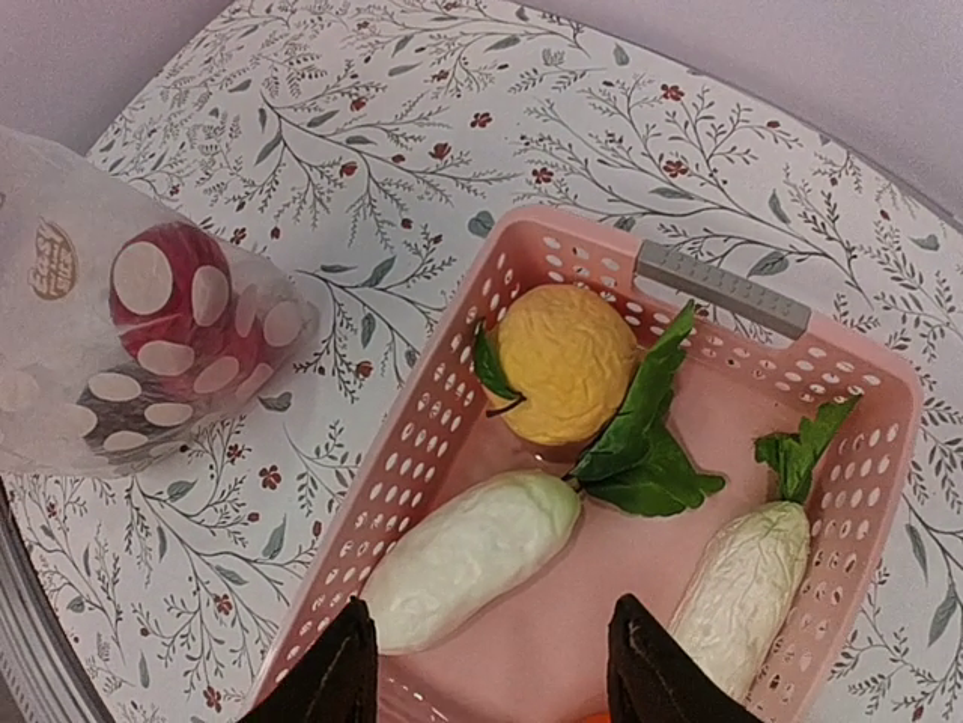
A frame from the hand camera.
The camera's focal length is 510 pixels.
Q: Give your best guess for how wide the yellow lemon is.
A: Maybe 6.0 centimeters.
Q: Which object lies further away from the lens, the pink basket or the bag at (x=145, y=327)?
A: The pink basket is more distant.
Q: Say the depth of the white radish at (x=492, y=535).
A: I'd estimate 21.1 centimeters.
